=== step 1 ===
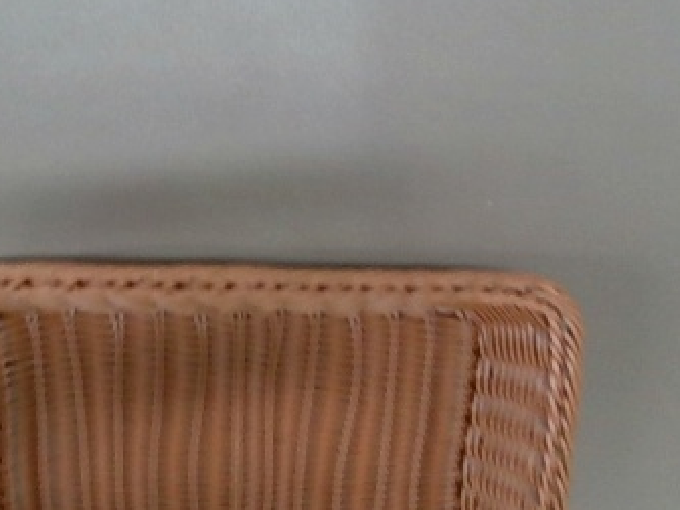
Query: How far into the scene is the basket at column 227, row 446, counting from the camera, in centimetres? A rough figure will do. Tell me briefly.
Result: It's about 45 centimetres away.
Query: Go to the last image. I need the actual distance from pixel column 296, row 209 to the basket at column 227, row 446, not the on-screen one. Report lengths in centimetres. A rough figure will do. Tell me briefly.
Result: The distance is about 14 centimetres.
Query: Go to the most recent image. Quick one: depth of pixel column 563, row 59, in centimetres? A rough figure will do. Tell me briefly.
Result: It's about 43 centimetres away.
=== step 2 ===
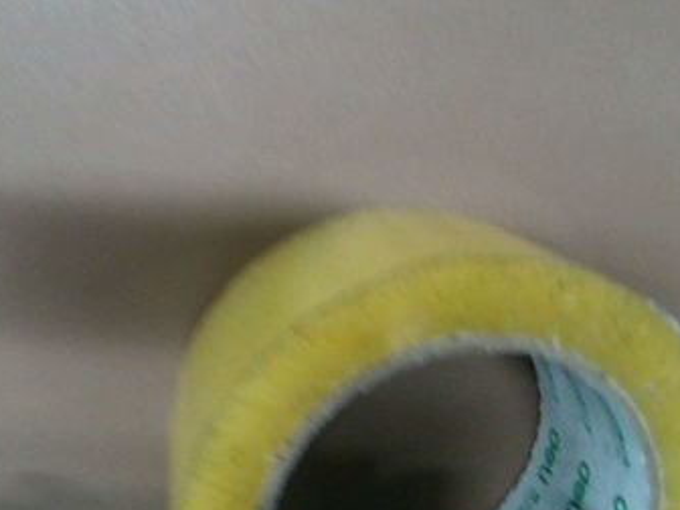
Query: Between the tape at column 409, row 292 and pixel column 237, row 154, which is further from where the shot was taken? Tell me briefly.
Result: It would be pixel column 237, row 154.
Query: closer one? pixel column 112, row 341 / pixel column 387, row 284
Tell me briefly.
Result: Going with pixel column 387, row 284.
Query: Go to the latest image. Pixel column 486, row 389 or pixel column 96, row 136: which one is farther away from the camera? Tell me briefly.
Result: I'd go with pixel column 486, row 389.
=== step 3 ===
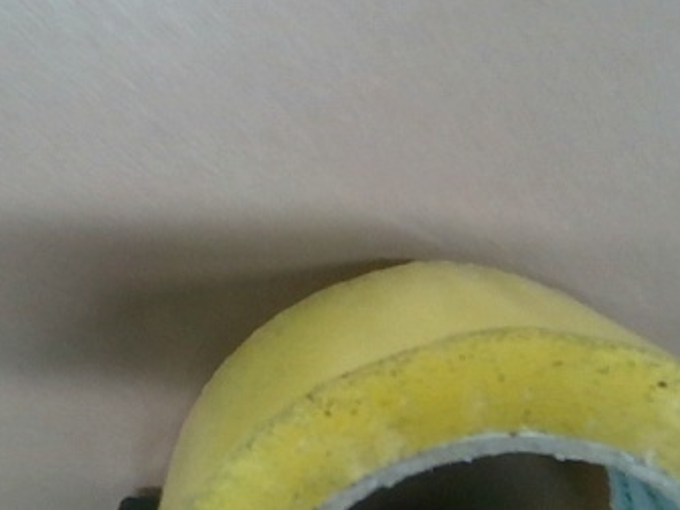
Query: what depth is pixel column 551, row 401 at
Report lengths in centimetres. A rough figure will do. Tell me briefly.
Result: About 11 centimetres from the camera.
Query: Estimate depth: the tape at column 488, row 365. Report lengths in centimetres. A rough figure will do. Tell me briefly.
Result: That's 10 centimetres.
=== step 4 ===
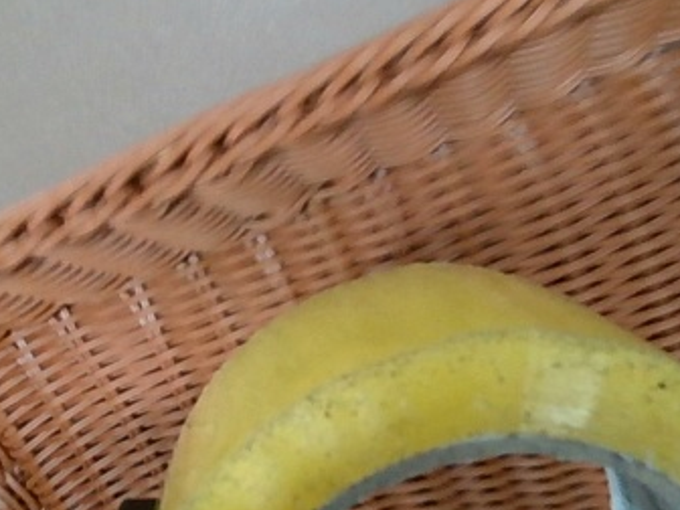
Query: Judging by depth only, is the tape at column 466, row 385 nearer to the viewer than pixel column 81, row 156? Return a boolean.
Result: true
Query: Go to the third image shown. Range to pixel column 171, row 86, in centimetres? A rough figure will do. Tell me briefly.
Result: That's 14 centimetres.
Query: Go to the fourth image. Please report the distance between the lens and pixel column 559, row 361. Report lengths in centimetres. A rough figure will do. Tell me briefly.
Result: Maybe 10 centimetres.
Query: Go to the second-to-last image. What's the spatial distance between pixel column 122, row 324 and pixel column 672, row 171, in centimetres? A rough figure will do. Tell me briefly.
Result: Around 11 centimetres, point to point.
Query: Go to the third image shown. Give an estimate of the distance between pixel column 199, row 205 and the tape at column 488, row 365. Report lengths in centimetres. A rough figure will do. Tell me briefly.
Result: The distance is about 6 centimetres.
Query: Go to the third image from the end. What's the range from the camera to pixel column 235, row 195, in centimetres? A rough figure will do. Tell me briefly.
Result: Roughly 17 centimetres.
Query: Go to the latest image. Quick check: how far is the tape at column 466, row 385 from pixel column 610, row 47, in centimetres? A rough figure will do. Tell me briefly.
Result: Close to 15 centimetres.
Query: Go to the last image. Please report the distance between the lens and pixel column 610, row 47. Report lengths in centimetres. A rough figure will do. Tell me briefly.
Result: The camera is 23 centimetres from pixel column 610, row 47.
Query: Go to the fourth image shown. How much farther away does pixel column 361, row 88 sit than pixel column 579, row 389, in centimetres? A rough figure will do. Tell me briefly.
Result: Estimated 8 centimetres.
